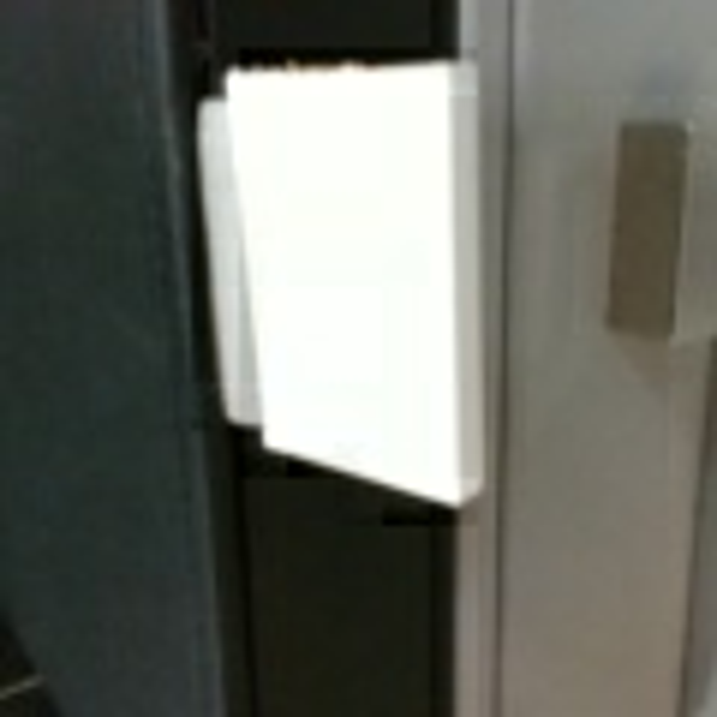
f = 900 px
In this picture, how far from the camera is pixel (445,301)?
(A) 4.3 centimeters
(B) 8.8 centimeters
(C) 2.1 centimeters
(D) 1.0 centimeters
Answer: B
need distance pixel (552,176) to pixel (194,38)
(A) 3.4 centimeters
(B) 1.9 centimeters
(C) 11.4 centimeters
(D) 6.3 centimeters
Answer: D
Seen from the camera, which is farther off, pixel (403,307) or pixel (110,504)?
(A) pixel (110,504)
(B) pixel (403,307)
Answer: A
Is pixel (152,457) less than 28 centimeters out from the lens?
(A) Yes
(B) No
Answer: A
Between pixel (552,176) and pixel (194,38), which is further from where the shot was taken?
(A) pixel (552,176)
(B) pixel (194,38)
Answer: A
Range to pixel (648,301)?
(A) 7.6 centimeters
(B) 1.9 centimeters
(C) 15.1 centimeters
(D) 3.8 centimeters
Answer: C
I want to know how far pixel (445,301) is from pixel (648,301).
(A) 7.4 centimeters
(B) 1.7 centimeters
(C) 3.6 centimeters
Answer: A
